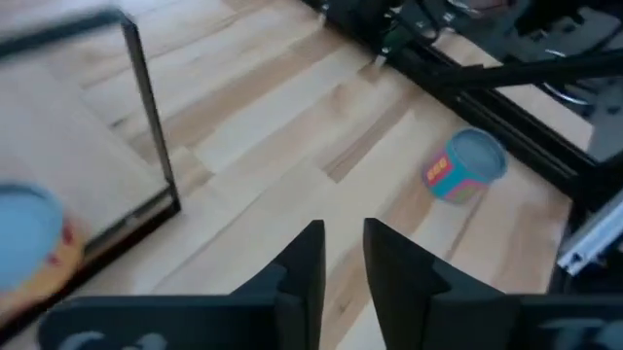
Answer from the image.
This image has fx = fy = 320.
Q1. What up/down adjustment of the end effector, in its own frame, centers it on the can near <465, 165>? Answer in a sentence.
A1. The gripper should go 36 mm down.

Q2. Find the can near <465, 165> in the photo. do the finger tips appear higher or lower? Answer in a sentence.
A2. The finger tips are lower in the photo.

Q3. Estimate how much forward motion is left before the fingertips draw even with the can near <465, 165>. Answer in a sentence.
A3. I'd say 192 mm.

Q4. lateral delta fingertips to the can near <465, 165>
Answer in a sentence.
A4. That's 135 mm to the right.

